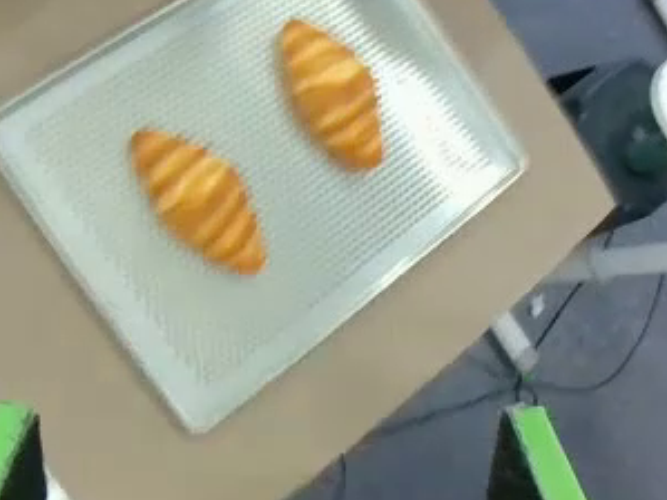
<question>Work out how far the croissants located at (201, 197) is from the camera's viewpoint.
A. 32 cm
B. 61 cm</question>
<answer>B</answer>
<question>Work out how far the surface at (429, 429) is from the camera's viewpoint.
A. 173 cm
B. 69 cm
C. 275 cm
D. 109 cm</question>
<answer>A</answer>
<question>Work out how far the surface at (487, 447) is from the camera's viewpoint.
A. 178 cm
B. 368 cm</question>
<answer>A</answer>
<question>Work out how far the surface at (313, 362) is from the camera's viewpoint.
A. 68 cm
B. 148 cm
C. 32 cm</question>
<answer>A</answer>
<question>Work out how far the surface at (433, 420) is from the camera's viewpoint.
A. 286 cm
B. 473 cm
C. 105 cm
D. 174 cm</question>
<answer>D</answer>
